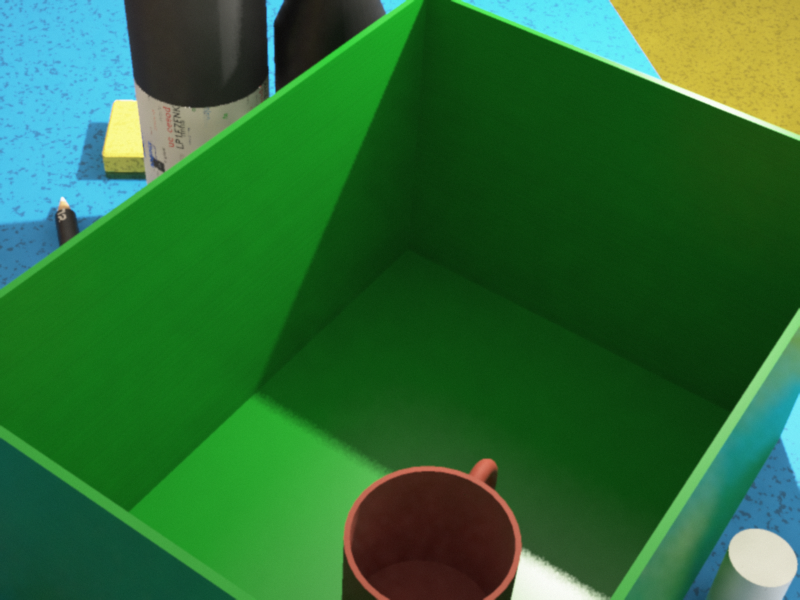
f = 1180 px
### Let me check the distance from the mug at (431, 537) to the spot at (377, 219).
roughly 24.2 centimetres

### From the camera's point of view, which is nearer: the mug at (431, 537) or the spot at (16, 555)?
the spot at (16, 555)

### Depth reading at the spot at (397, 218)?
roughly 84.5 centimetres

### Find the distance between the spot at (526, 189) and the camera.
roughly 78.0 centimetres

